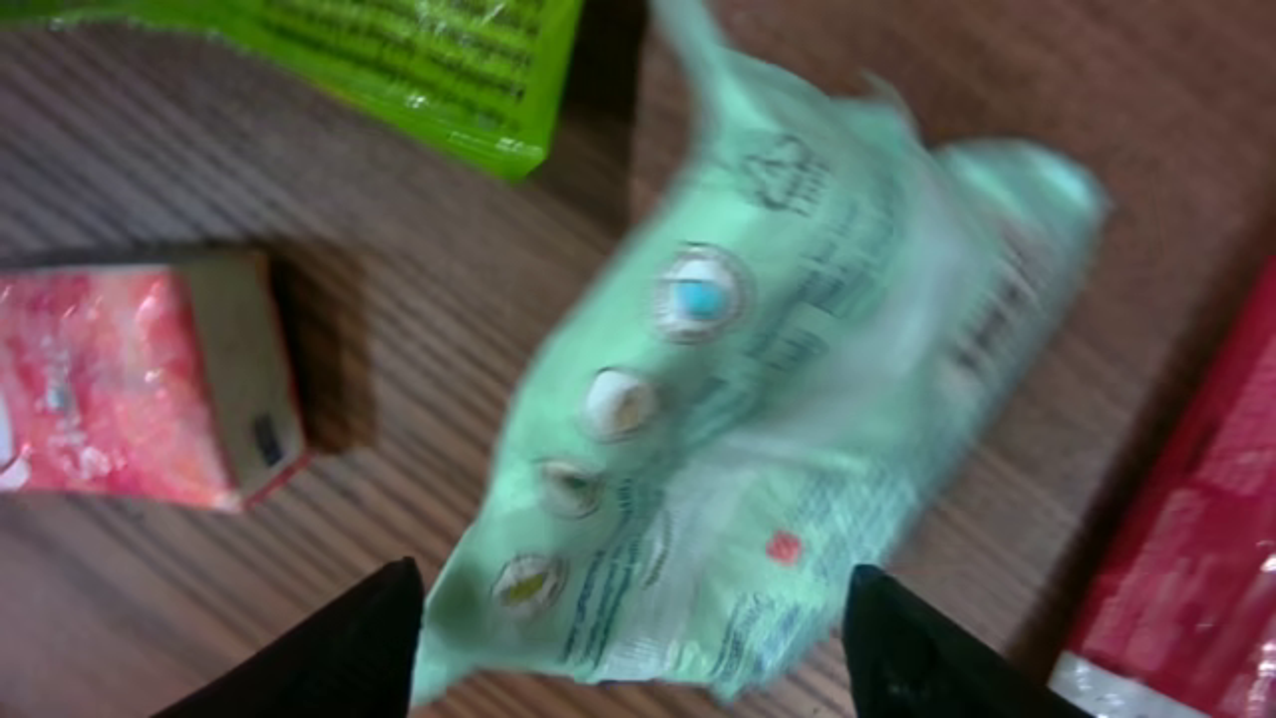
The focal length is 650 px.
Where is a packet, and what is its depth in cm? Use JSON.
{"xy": [888, 336], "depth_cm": 10.6}
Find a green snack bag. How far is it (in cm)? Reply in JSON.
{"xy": [449, 66], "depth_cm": 10.6}
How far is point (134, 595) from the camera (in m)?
0.183
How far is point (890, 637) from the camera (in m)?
0.078
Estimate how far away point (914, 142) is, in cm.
11.1
